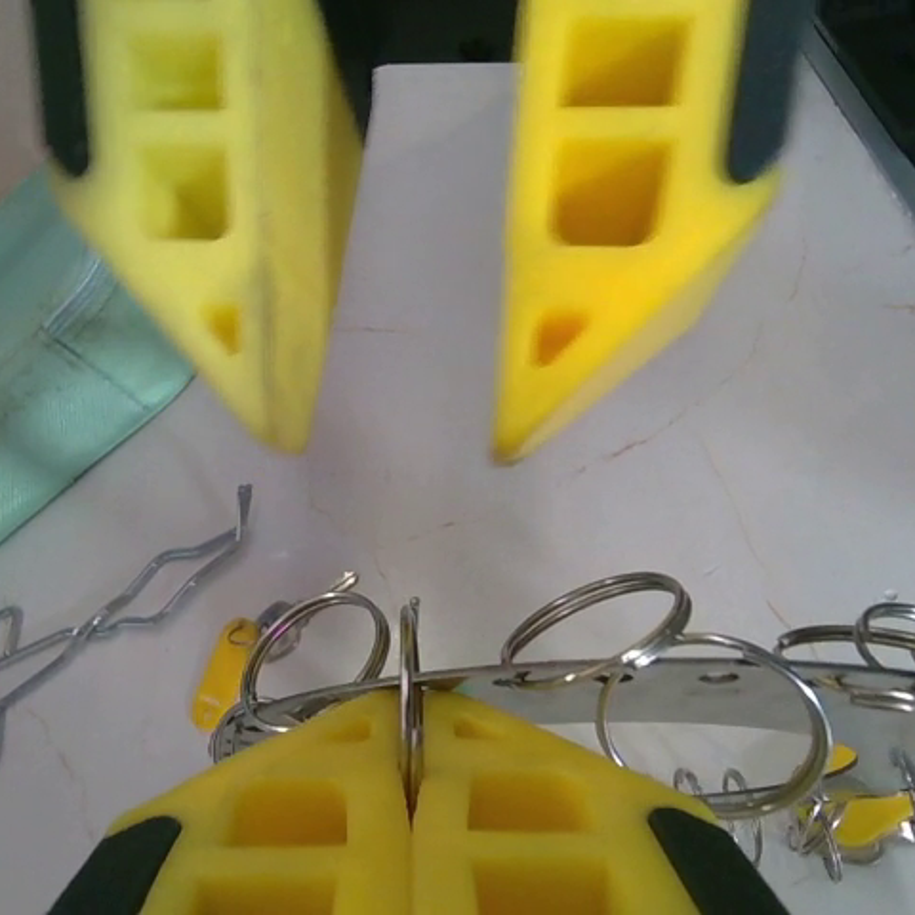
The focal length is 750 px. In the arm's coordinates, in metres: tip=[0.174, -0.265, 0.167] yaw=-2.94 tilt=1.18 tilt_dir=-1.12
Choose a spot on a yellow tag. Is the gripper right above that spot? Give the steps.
Yellow tag: at (222, 677)
Where the gripper would land: (712, 893)
Gap right in the image ≈ -0.180 m
Gap up in the image ≈ 0.093 m
Image right, in the arm's axes = (cos(yaw), sin(yaw)) = (cos(-2.94), sin(-2.94)) = (-0.980, -0.200)
Image up, in the arm's axes = (-sin(yaw), cos(yaw)) = (0.200, -0.980)
Move = gap right × image right + gap up × image up = -0.180 × (-0.980, -0.200) + 0.093 × (0.200, -0.980) = (0.195, -0.055) m
New position = tip + move = (0.174, -0.265) + (0.195, -0.055) = (0.369, -0.320) m
Length of the move = √(0.195² + (-0.055)²) = 0.203 m
Lined up (within 0.02 m)? 0.203 ≥ 0.02, so no
